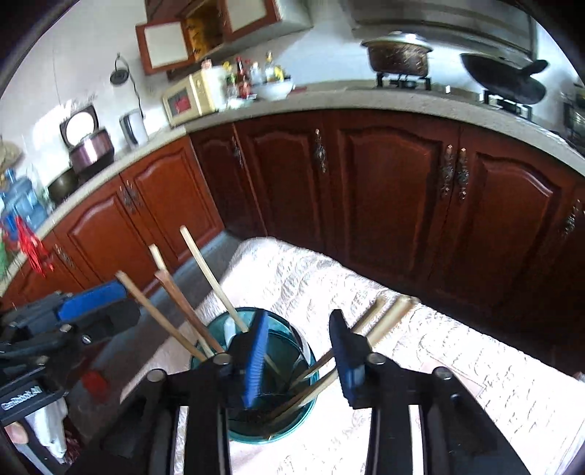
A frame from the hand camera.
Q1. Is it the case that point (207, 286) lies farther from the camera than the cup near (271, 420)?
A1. yes

